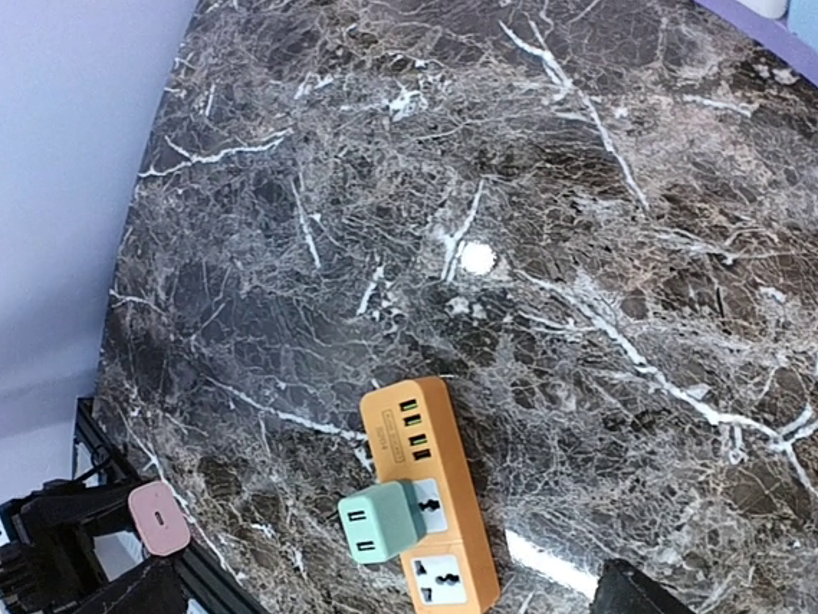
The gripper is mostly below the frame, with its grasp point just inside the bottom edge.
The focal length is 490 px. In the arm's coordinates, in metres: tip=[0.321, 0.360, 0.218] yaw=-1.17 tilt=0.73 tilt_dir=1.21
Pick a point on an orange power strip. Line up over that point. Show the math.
Orange power strip: at (409, 417)
Where the gripper would land: (584, 441)
Offset right in the image ≈ -0.101 m
Offset up in the image ≈ 0.012 m
Image right, in the arm's axes = (cos(yaw), sin(yaw)) = (cos(-1.17), sin(-1.17)) = (0.390, -0.921)
Image up, in the arm's axes = (-sin(yaw), cos(yaw)) = (0.921, 0.390)
Move = offset right × image right + offset up × image up = -0.101 × (0.390, -0.921) + 0.012 × (0.921, 0.390) = (-0.028, 0.098) m
Goal = tip + move = (0.321, 0.360) + (-0.028, 0.098) = (0.293, 0.458) m
Length of the move = √((-0.028)² + 0.098²) = 0.102 m
Lined up already (within 0.02 m)? 0.102 ≥ 0.02, so no
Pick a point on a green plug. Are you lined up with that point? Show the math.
Green plug: at (380, 518)
Where the gripper would land: (584, 441)
Offset right in the image ≈ -0.094 m
Offset up in the image ≈ -0.038 m
Image right, in the arm's axes = (cos(yaw), sin(yaw)) = (cos(-1.17), sin(-1.17)) = (0.390, -0.921)
Image up, in the arm's axes = (-sin(yaw), cos(yaw)) = (0.921, 0.390)
Move = offset right × image right + offset up × image up = -0.094 × (0.390, -0.921) + (-0.038) × (0.921, 0.390) = (-0.072, 0.072) m
Goal = tip + move = (0.321, 0.360) + (-0.072, 0.072) = (0.249, 0.432) m
Length of the move = √((-0.072)² + 0.072²) = 0.102 m
Lined up (within 0.02 m)? 0.102 ≥ 0.02, so no
